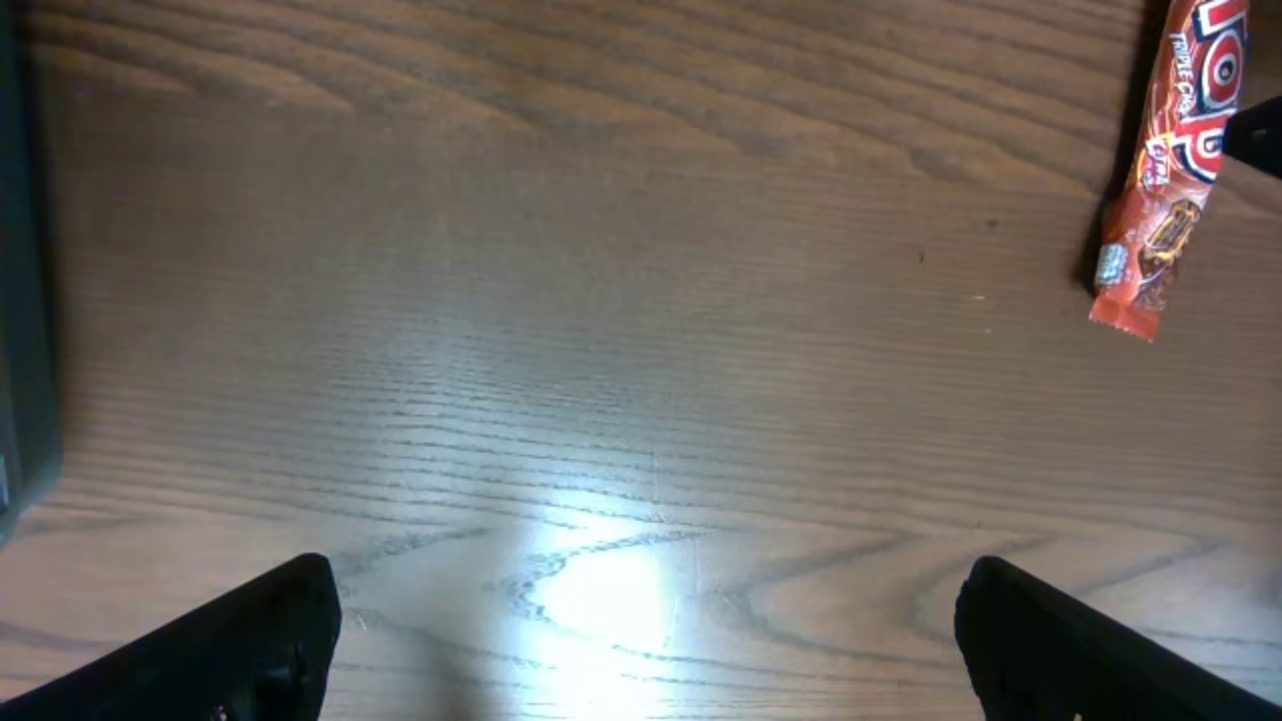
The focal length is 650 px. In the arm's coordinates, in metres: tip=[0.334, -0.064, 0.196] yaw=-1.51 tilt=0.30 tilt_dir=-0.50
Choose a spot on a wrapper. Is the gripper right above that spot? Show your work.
Wrapper: pixel (1194, 83)
Going straight down, the gripper lands at: (570, 345)
Error right in the image ~ 0.269 m
Error up in the image ~ 0.118 m
Image right, in the arm's axes = (cos(yaw), sin(yaw)) = (cos(-1.51), sin(-1.51)) = (0.061, -0.998)
Image up, in the arm's axes = (-sin(yaw), cos(yaw)) = (0.998, 0.061)
Move = error right * image right + error up * image up = 0.269 * (0.061, -0.998) + 0.118 * (0.998, 0.061) = (0.134, -0.261) m
Goal = tip + move = (0.334, -0.064) + (0.134, -0.261) = (0.468, -0.325) m
Length of the move = sqrt(0.134**2 + (-0.261)**2) = 0.293 m
Lined up (within 0.02 m)? 0.293 >= 0.02, so no
